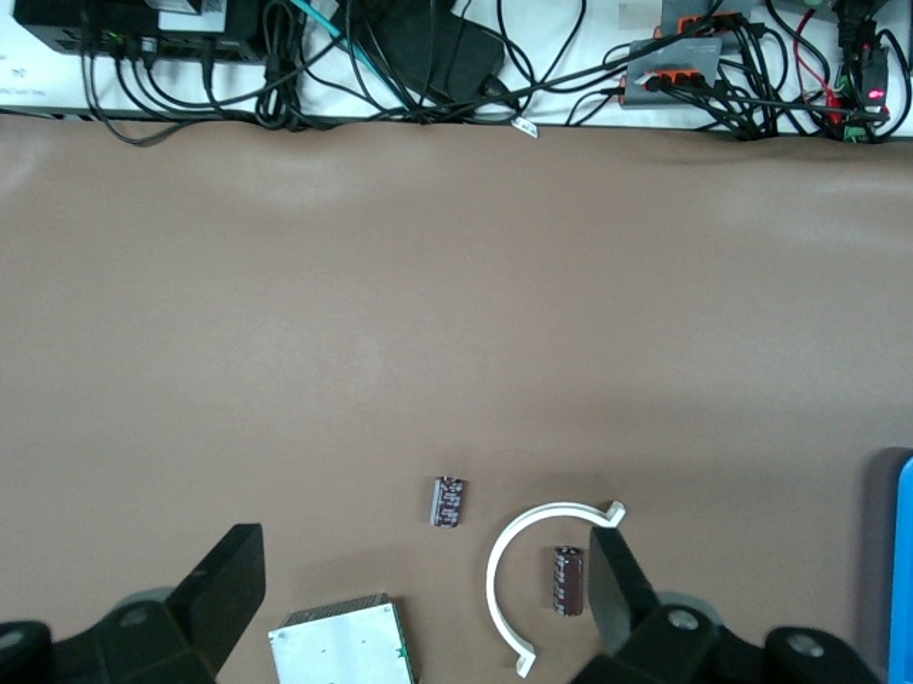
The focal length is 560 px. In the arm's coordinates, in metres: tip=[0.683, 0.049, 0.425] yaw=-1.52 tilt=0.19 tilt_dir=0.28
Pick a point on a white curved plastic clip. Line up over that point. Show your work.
White curved plastic clip: pixel (562, 509)
Spot straight below the gripper: (471, 443)
Gap right in the picture: about 0.092 m
Gap up in the picture: about -0.067 m
Picture right, in the arm's axes = (cos(yaw), sin(yaw)) = (cos(-1.52), sin(-1.52)) = (0.051, -0.999)
Picture up, in the arm's axes = (-sin(yaw), cos(yaw)) = (0.999, 0.051)
Move = gap right * picture right + gap up * picture up = 0.092 * (0.051, -0.999) + (-0.067) * (0.999, 0.051) = (-0.062, -0.095) m
Goal = tip + move = (0.683, 0.049) + (-0.062, -0.095) = (0.621, -0.046) m
Length of the move = sqrt((-0.062)^2 + (-0.095)^2) = 0.113 m
Lined up to begin with (within 0.02 m)? 0.113 >= 0.02, so no
